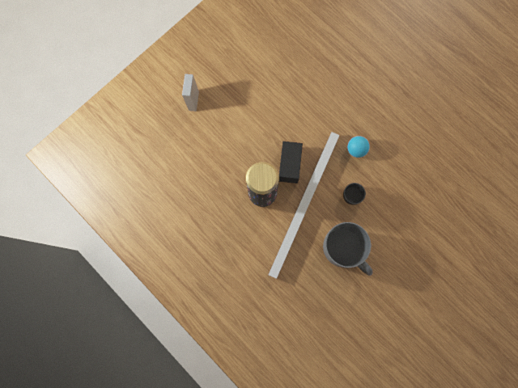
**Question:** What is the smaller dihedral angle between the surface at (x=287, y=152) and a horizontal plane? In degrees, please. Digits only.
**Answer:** 0

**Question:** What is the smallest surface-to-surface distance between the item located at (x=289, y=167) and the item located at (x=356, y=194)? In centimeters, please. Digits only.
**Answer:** 8.4

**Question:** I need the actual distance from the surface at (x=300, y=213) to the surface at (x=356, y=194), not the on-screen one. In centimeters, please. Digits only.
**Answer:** 11.4

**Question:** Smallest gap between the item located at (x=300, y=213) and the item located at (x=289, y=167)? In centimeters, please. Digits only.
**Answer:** 1.9

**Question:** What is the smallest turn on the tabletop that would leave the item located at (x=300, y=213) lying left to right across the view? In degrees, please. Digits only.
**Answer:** 66

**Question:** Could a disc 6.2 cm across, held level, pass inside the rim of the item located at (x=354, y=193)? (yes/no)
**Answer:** No.

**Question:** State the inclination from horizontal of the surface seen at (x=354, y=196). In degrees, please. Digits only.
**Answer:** 1

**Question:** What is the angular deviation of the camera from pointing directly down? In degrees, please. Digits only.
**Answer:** 11

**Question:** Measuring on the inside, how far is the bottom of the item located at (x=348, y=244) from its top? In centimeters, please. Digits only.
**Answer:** 6.1

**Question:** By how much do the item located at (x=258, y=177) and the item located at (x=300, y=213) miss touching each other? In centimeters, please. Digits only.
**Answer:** 4.5

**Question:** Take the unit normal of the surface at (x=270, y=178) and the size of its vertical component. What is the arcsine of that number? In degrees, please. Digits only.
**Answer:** 90

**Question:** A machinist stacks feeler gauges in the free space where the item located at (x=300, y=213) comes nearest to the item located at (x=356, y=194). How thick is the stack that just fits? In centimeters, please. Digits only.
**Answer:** 4.8

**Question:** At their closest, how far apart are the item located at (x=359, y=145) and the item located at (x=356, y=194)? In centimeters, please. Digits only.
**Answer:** 5.0

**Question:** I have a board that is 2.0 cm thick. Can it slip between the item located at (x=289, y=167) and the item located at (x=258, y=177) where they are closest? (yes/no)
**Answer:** No.

